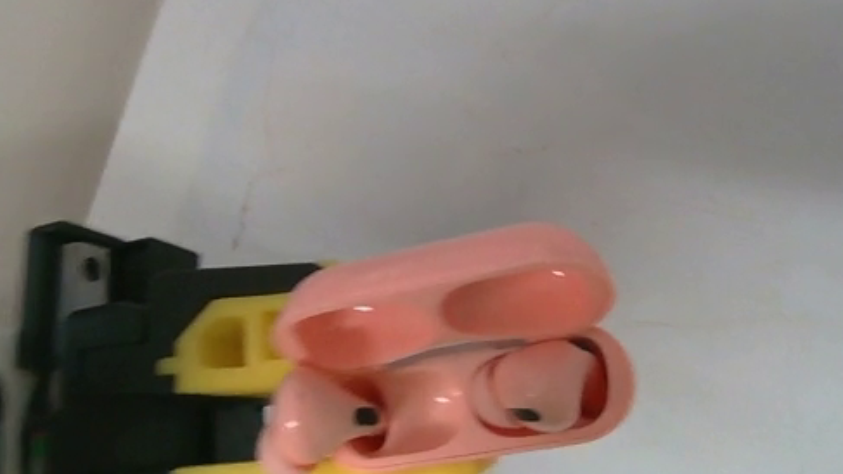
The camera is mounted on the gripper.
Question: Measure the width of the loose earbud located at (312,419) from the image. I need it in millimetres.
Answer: 19 mm

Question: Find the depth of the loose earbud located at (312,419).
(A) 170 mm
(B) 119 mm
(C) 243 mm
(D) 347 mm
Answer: (B) 119 mm

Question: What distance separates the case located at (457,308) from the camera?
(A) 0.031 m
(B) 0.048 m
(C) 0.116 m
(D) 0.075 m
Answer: (C) 0.116 m

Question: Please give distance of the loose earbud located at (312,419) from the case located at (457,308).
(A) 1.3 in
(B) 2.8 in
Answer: (A) 1.3 in

